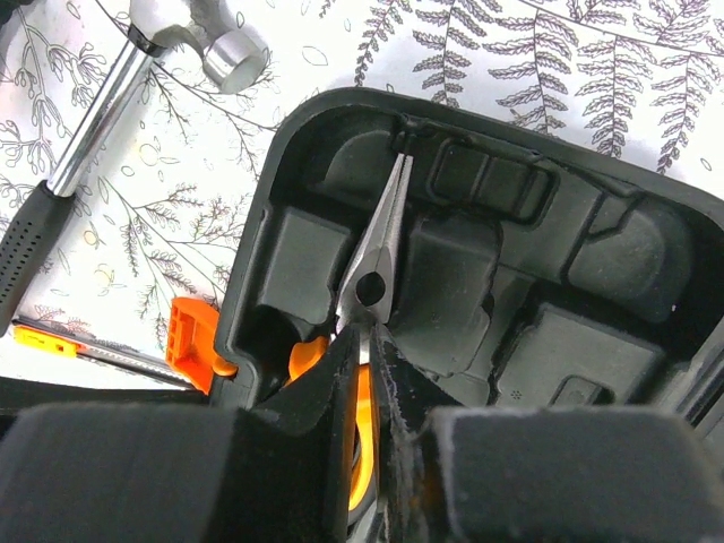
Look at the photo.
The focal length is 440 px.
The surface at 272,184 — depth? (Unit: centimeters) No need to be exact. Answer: 14 cm
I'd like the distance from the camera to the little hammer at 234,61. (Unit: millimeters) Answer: 142 mm
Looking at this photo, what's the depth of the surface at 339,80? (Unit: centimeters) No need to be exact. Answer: 15 cm
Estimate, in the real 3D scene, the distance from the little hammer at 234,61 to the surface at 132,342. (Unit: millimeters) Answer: 148 mm
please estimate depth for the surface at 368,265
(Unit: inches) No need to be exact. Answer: 6 in
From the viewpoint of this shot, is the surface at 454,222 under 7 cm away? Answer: No
